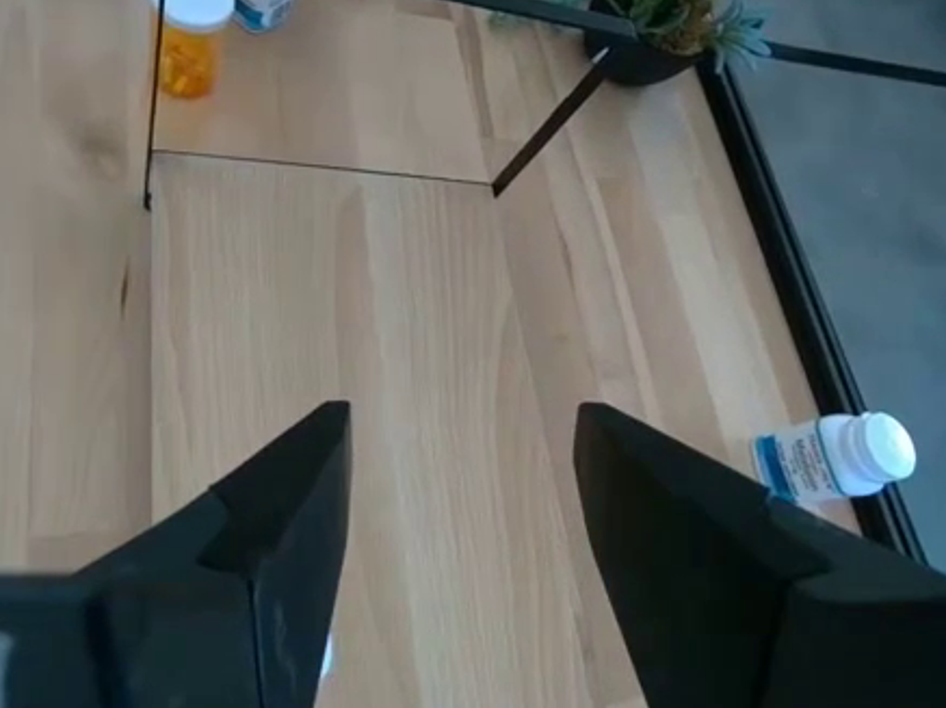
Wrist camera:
- In a left-right flipped copy of this image, is the white bottle cap @ <886, 442> to the right or left of the gripper?
- left
- To shove the white bottle cap @ <886, 442> toward the middle of the image, which side of it do you press on, left or right?
- right
